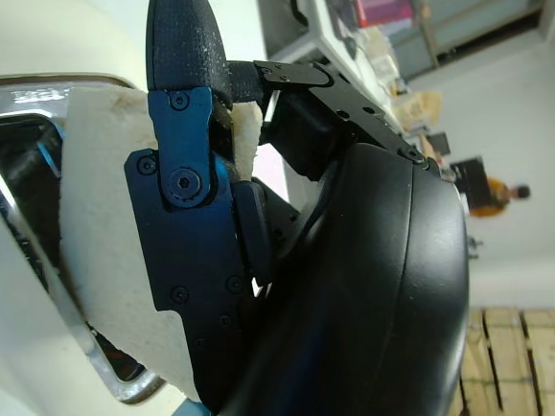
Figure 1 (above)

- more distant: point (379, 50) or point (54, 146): Point (379, 50).
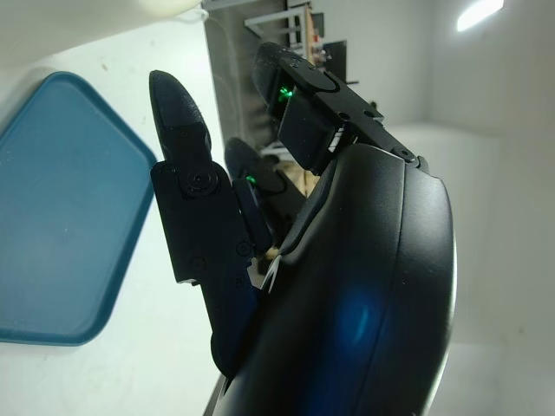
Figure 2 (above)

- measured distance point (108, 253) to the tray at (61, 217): 0.07 meters.
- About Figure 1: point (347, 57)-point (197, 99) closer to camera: Point (197, 99).
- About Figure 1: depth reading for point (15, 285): 0.10 meters.
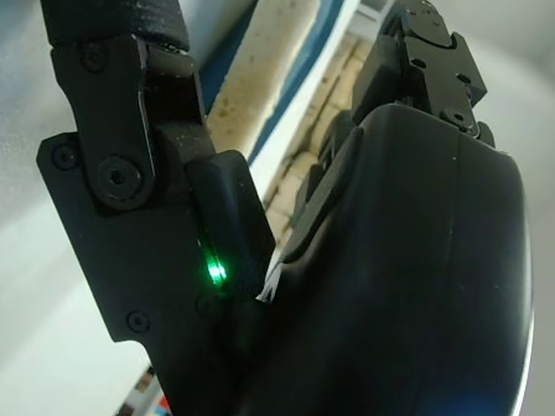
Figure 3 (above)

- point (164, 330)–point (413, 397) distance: 0.05 meters.
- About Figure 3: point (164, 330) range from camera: 0.08 meters.
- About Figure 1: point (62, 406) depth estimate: 0.11 meters.
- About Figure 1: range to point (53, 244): 0.12 meters.
